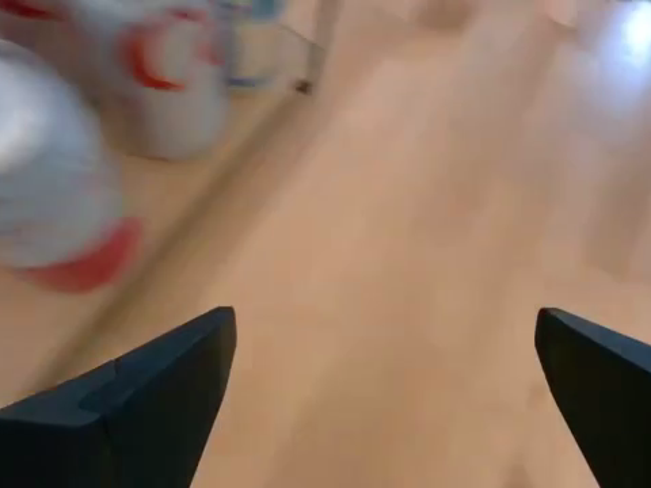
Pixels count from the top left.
[request] How far away from the viewer does point (573, 353) sit, in cm? Just the number.
[reply] 8.9
[request] How far away from the viewer does point (2, 362) sit, in cm? Just the number.
[reply] 22.3
[request] How far away from the viewer does point (187, 382) sit, in cm? Just the number.
[reply] 8.2
[request] How far away from the viewer does point (602, 286) sit, in cm? Just the number.
[reply] 35.4
[request] How far away from the viewer does point (240, 140) sit, in cm? Just the number.
[reply] 28.5
[request] How far away from the viewer does point (347, 202) sit, in cm? Just the number.
[reply] 33.5
[request] Give me the range from the camera to point (301, 220). Measure in cm. Just the number.
[reply] 32.3
